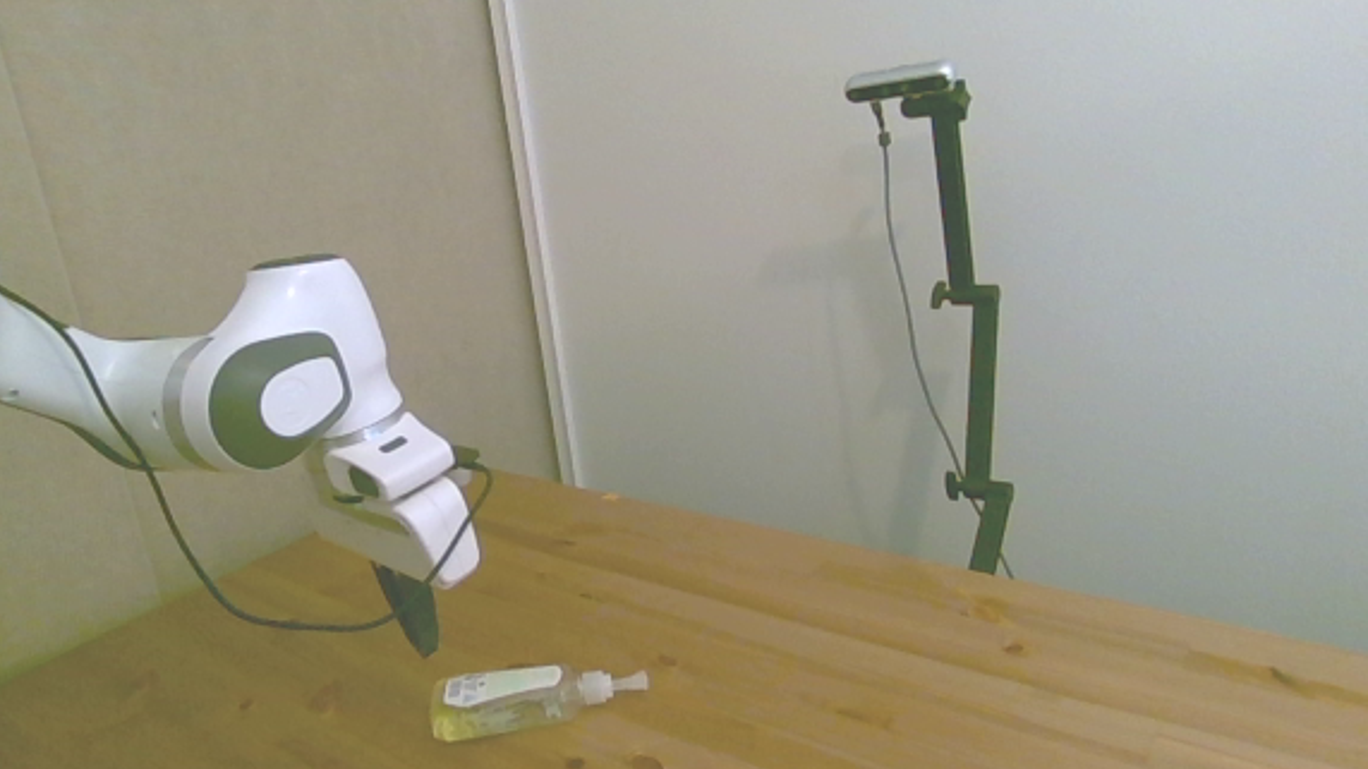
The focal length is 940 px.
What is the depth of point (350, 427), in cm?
69.6
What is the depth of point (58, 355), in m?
0.617
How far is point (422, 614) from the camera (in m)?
0.780
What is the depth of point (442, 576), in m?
0.691
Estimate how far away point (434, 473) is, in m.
0.692
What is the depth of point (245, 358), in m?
0.609
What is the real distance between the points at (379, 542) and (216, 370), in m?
0.212
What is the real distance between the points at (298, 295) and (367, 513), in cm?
19.1
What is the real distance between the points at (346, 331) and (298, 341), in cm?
4.9
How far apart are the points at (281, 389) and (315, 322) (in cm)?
6.5
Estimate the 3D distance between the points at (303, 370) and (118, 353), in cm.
14.1
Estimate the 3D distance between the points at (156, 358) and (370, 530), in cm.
21.0
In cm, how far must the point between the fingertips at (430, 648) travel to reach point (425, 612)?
4.4
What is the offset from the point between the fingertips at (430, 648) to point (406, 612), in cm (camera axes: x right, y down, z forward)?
-1.6, -3.7, -2.3
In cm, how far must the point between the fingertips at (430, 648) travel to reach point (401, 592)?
6.6
